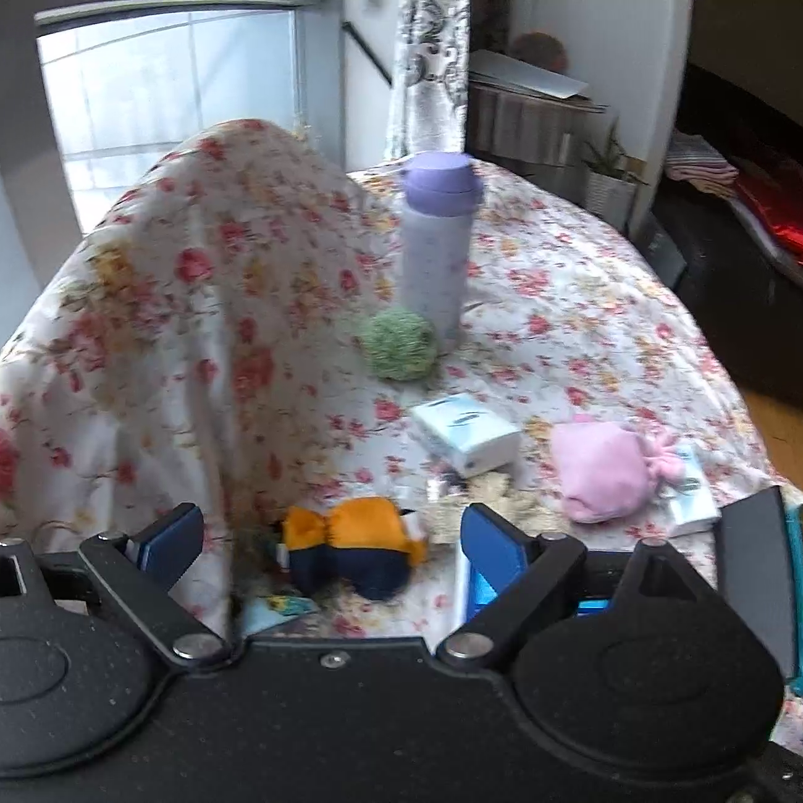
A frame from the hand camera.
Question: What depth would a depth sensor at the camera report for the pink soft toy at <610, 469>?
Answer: The camera is 0.28 m from the pink soft toy at <610, 469>.

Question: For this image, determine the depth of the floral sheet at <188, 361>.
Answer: 0.23 m, roughly.

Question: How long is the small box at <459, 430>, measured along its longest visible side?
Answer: 0.08 m.

